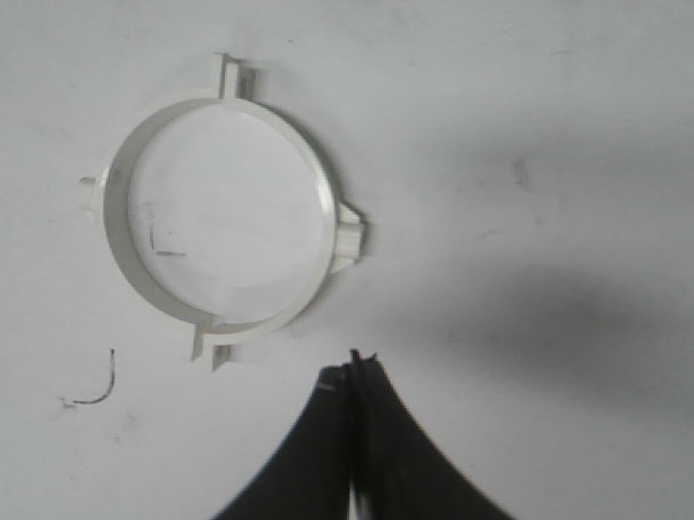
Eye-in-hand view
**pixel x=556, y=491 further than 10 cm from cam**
yes

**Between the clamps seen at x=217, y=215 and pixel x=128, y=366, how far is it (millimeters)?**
That's roughly 98 mm.

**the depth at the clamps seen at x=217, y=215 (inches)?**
It's about 11.4 in away.

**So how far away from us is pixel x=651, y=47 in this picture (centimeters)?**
I'd say 24.6 cm.

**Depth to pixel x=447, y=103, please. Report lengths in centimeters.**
Pixel x=447, y=103 sits about 26.4 cm away.

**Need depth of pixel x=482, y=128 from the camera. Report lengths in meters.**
I'd estimate 0.263 m.

